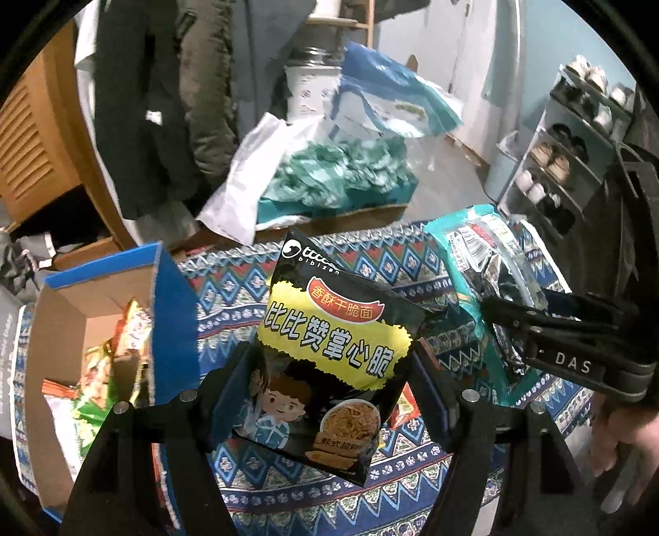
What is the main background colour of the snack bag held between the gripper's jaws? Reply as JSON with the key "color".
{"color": "black"}
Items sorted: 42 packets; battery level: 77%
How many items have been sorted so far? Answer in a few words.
42 packets
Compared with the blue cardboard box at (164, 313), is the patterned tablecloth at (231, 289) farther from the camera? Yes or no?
yes
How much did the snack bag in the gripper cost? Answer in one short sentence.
I can't tell its price from the photo.
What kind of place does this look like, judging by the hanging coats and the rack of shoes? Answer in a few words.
A room in a home
